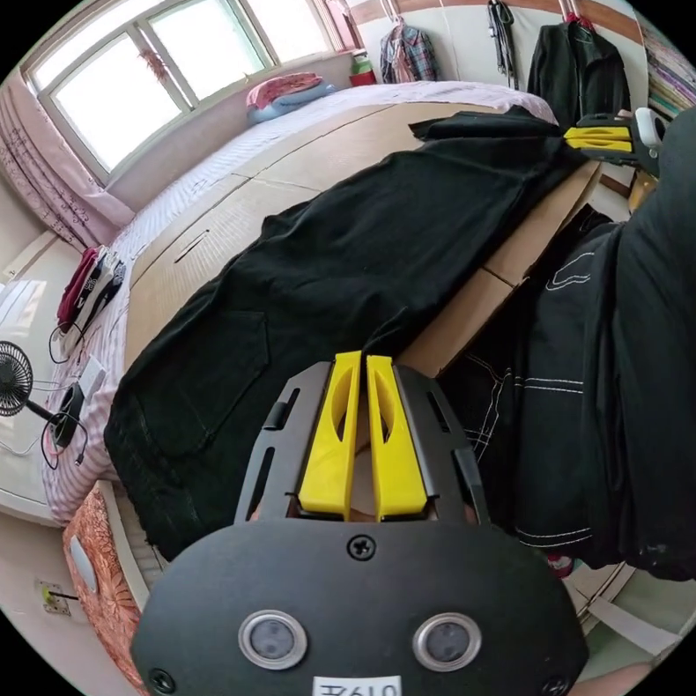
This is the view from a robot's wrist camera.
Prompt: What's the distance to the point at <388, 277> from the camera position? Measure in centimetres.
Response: 27.3 centimetres

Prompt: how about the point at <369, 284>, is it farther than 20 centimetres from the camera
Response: yes

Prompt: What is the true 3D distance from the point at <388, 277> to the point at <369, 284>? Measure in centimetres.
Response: 2.3 centimetres

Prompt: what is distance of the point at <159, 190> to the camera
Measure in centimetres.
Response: 167.3 centimetres

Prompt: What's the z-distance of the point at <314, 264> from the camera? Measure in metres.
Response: 0.315 metres

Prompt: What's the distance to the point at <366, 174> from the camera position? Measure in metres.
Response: 0.381 metres

